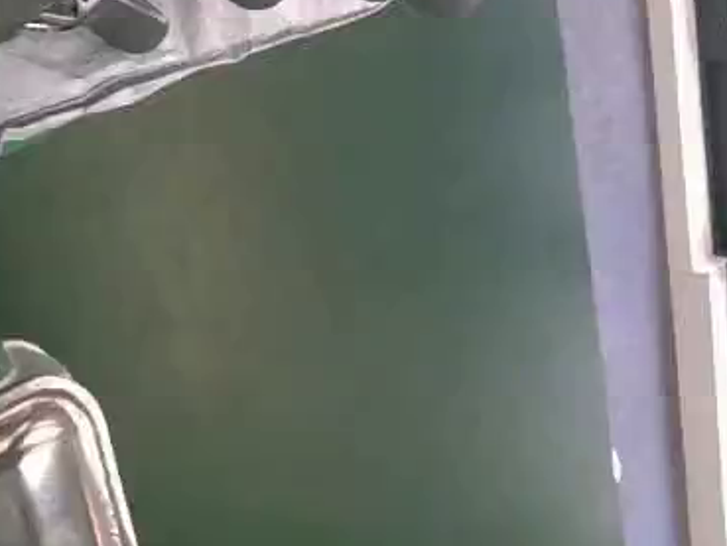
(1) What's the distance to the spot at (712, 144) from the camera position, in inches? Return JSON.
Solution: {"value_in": 97.4}
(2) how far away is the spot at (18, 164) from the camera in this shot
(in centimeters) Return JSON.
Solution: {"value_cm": 28.3}
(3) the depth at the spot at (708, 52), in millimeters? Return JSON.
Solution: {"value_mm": 2412}
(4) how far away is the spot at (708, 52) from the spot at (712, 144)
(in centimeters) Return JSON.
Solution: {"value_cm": 25.8}
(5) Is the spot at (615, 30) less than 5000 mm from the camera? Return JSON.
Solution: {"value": true}
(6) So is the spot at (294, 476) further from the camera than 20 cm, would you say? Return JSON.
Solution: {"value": true}
